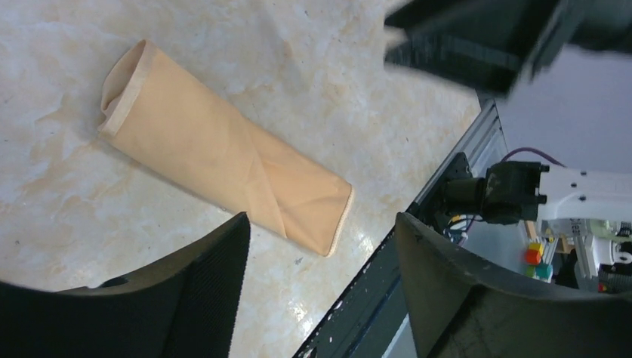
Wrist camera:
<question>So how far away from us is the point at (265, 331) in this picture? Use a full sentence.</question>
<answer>From the viewpoint of this photo, the point at (265, 331) is 32.7 cm away.</answer>
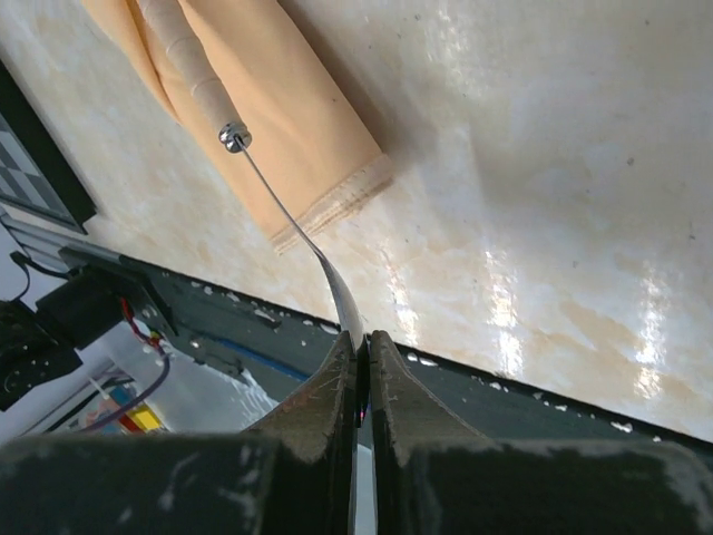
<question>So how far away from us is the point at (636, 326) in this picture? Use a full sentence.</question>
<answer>From the viewpoint of this photo, the point at (636, 326) is 15.0 cm away.</answer>
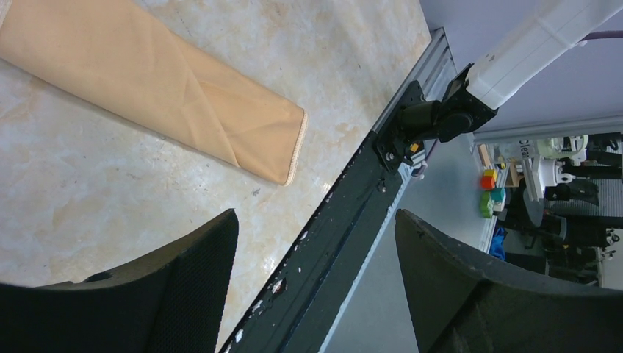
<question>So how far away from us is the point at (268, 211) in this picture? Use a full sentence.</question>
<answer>From the viewpoint of this photo, the point at (268, 211) is 34.1 cm away.</answer>
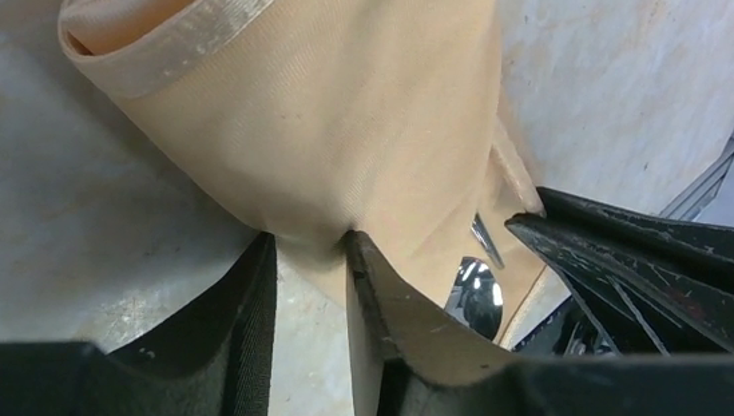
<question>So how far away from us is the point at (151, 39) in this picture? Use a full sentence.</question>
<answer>From the viewpoint of this photo, the point at (151, 39) is 8.0 cm away.</answer>
